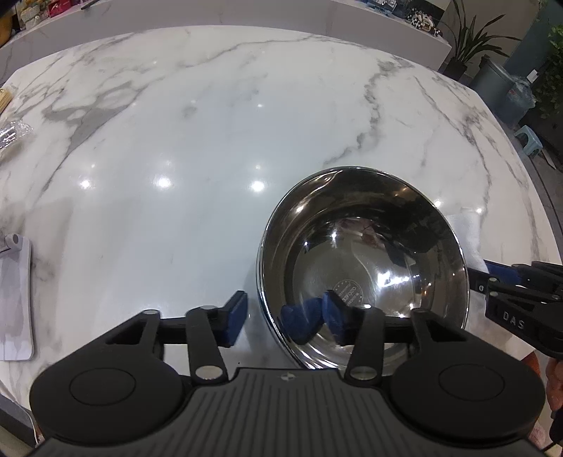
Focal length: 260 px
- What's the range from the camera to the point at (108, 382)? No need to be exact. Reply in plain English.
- In camera coordinates, the point at (108, 382) has a depth of 47 mm.
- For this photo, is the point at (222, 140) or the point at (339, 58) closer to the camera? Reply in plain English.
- Of the point at (222, 140) and the point at (339, 58), the shallower in depth is the point at (222, 140).
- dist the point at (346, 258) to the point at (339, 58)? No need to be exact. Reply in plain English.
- The point at (346, 258) and the point at (339, 58) sit about 349 mm from each other.
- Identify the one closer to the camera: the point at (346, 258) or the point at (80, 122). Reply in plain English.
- Between the point at (346, 258) and the point at (80, 122), the one closer to the camera is the point at (346, 258).
